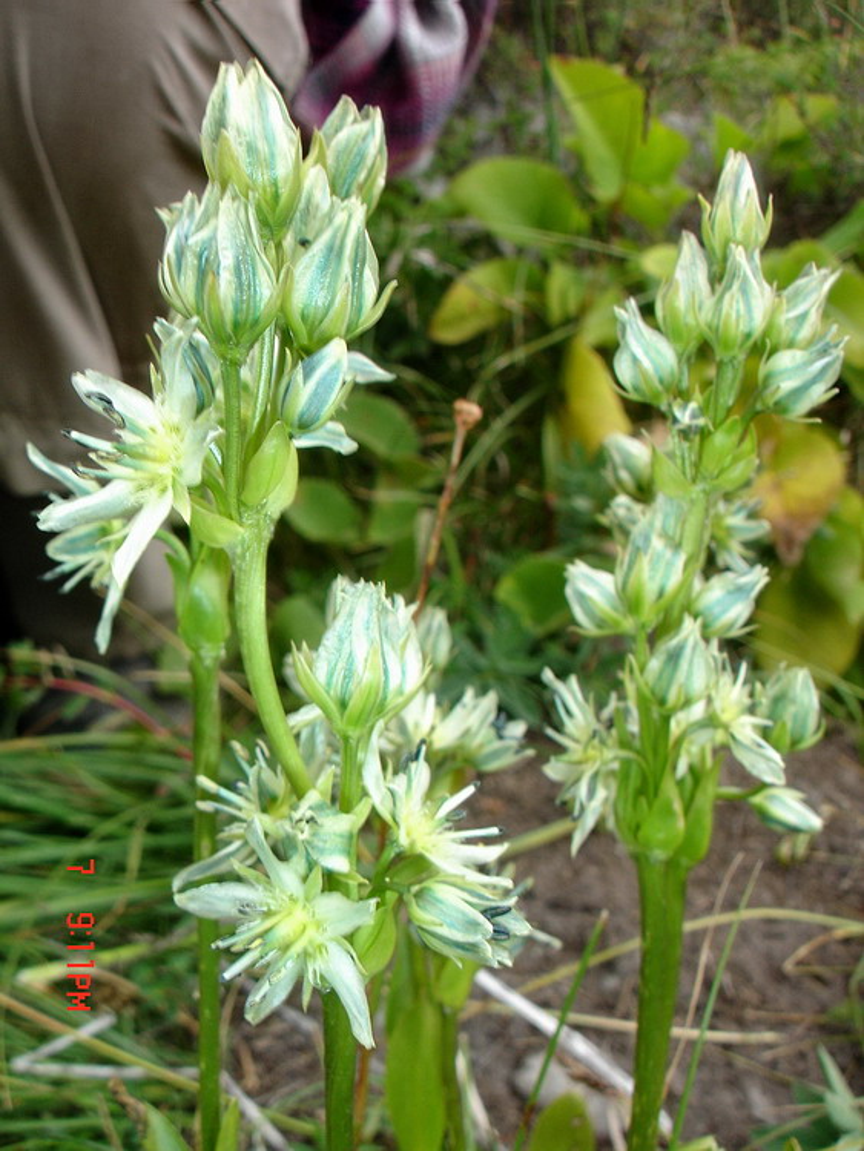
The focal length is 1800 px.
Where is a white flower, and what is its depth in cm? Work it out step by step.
Location: (132, 468)
Opposite edges: (98, 646), (181, 333)
Span in pixels = √((181 − 98)² + (646 − 333)²) = 324 px
True span ≈ 4.8 cm
Depth = focal length × true span / span in pixels = 1800 × 4.8 / 324 = 26.7 cm
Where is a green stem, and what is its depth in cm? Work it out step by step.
Location: (260, 648)
Opposite edges: (247, 525), (300, 795)
Span in pixels = √((300 − 247)² + (795 − 525)²) = 275 px
True span ≈ 4.1 cm
Depth = focal length × true span / span in pixels = 1800 × 4.1 / 275 = 26.8 cm
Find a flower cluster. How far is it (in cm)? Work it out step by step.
Location: (692, 545)
Opposite edges: (656, 852), (741, 158)
Span in pixels = √((741 − 656)² + (852 − 158)²) = 699 px
True span ≈ 12.1 cm
Depth = focal length × true span / span in pixels = 1800 × 12.1 / 699 = 31.2 cm
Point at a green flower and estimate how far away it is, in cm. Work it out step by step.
Location: (289, 935)
Opposite edges: (223, 883), (373, 1041)
Span in pixels = √((373 − 223)² + (1041 − 883)²) = 218 px
True span ≈ 3.1 cm
Depth = focal length × true span / span in pixels = 1800 × 3.1 / 218 = 25.6 cm
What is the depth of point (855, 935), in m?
0.49
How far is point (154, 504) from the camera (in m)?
0.26
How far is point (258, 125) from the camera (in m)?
0.26
